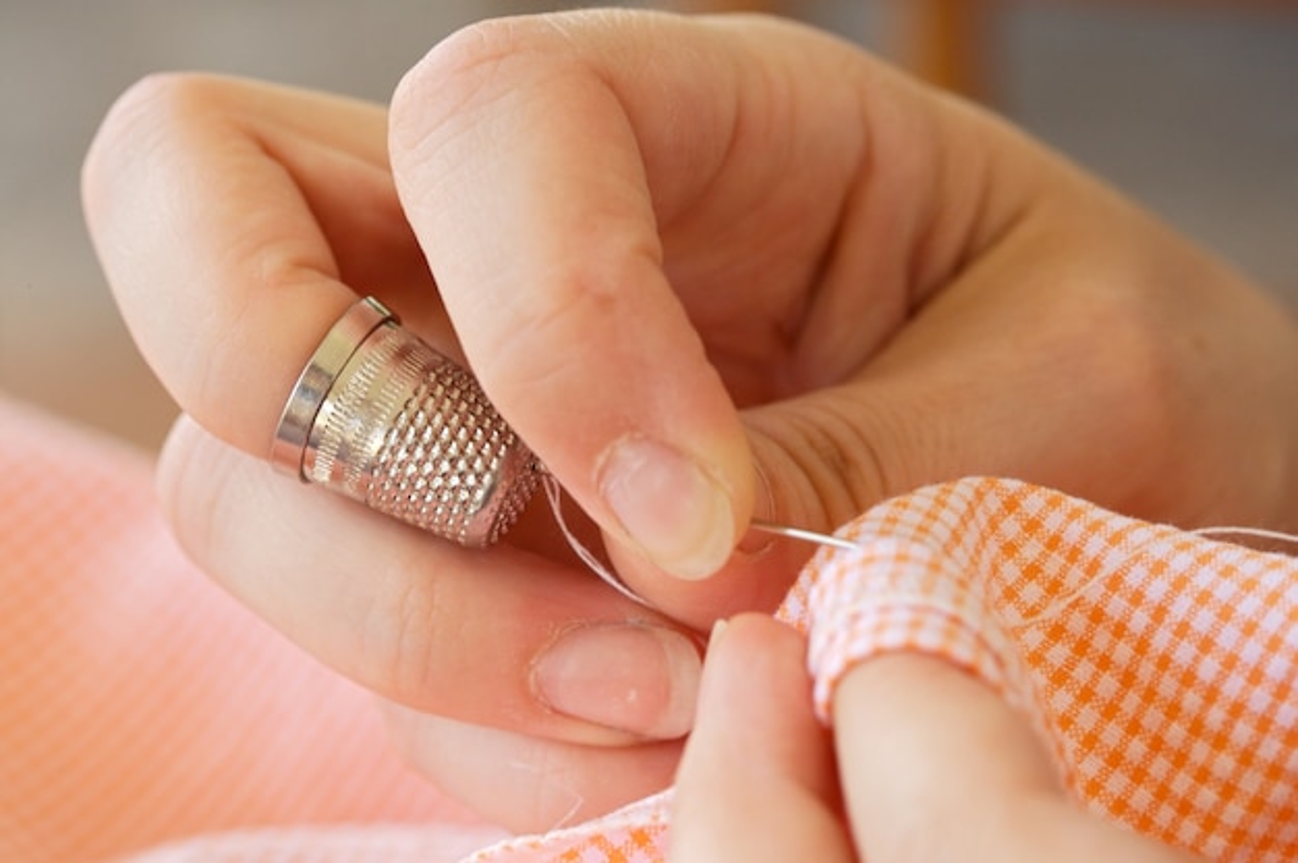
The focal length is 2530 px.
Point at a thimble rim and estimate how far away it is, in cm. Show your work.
Location: (322, 382)
Edges: (274, 467), (372, 297)
Apparent size = √((372 − 274)² + (467 − 297)²) = 196 px
Actual size ≈ 1.6 cm
Depth = focal length × actual size ÷ apparent size = 2530 × 1.6 ÷ 196 = 20.7 cm
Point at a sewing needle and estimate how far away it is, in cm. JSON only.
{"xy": [801, 534], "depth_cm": 18.6}
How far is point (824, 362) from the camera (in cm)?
26.0
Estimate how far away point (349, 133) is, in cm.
25.0
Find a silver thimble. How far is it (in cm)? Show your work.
Location: (405, 432)
Edges: (307, 366), (521, 511)
Apparent size = √((521 − 307)² + (511 − 366)²) = 258 px
Actual size ≈ 2.1 cm
Depth = focal length × actual size ÷ apparent size = 2530 × 2.1 ÷ 258 = 20.6 cm
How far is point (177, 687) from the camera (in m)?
0.296
